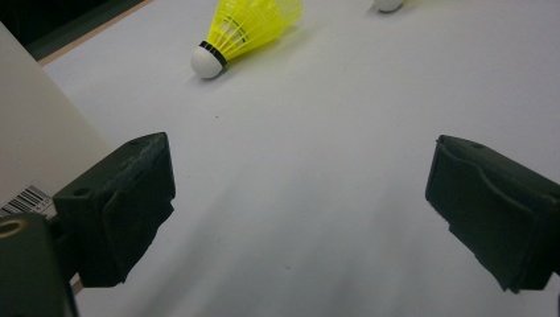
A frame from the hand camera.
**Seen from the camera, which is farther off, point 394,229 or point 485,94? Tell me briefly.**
Point 485,94, it's more distant.

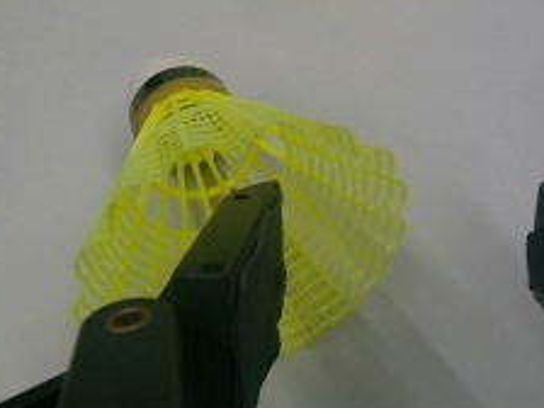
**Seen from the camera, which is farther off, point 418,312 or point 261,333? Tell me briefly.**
Point 418,312, it's more distant.

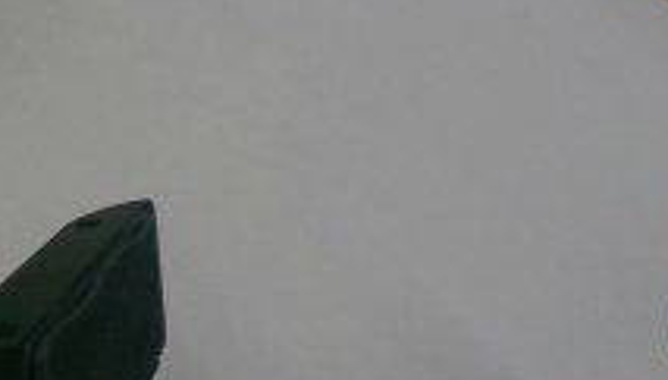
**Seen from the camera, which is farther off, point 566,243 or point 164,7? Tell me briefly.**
Point 164,7, it's more distant.

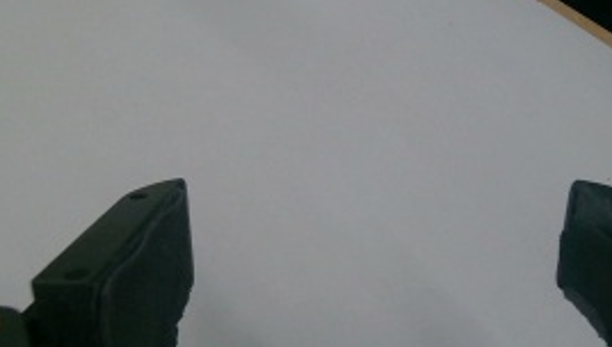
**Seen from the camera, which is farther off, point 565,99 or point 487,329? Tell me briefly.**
Point 565,99, it's more distant.

